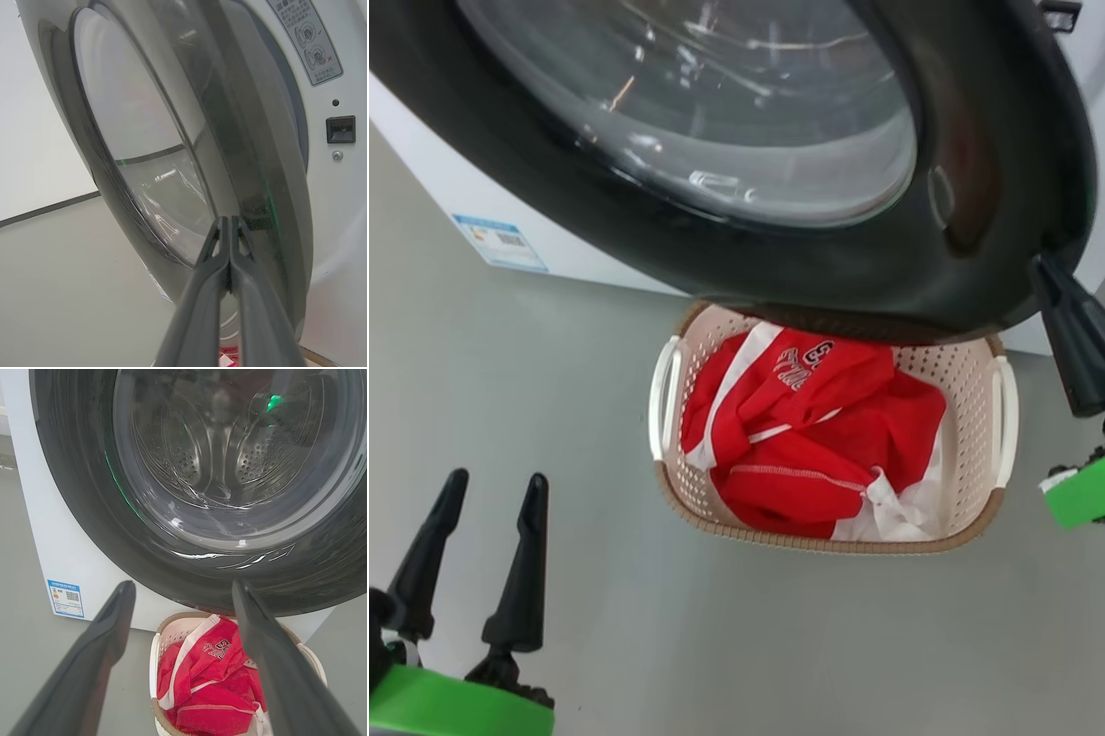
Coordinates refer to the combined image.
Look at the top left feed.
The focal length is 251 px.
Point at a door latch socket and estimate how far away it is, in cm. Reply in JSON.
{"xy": [341, 129], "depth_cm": 19.4}
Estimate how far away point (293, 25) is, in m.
0.179
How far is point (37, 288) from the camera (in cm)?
87.7
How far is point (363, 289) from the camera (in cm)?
23.2
